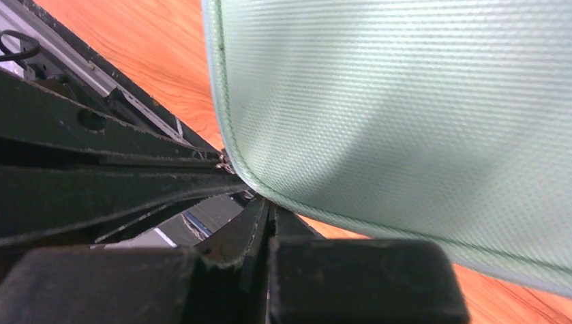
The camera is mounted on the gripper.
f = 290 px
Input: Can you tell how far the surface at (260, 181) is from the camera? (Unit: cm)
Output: approx. 11.9 cm
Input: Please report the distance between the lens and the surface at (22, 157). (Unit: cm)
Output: approx. 8.0 cm
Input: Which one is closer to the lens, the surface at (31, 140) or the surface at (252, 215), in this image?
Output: the surface at (31, 140)
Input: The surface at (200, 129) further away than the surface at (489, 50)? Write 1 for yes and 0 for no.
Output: 1
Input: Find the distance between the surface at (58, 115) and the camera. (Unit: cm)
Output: approx. 8.8 cm
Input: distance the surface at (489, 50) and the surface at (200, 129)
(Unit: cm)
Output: approx. 22.5 cm
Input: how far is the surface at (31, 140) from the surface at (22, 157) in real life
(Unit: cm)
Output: approx. 0.6 cm
